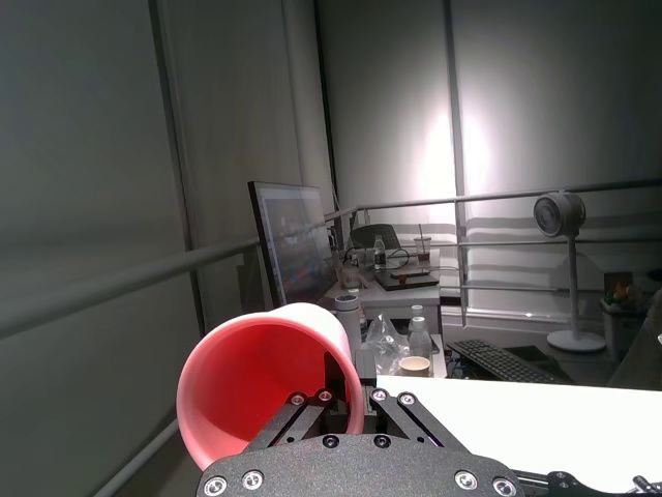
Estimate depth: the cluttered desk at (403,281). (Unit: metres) Close to 1.687 m.
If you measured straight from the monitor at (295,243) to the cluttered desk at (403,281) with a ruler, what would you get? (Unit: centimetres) Around 66.5 cm, point to point.
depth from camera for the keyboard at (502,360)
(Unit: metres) Maybe 1.215 m.
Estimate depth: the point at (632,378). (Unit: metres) That's 1.273 m.
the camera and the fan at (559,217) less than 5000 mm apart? Yes.
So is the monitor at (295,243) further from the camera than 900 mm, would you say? Yes.
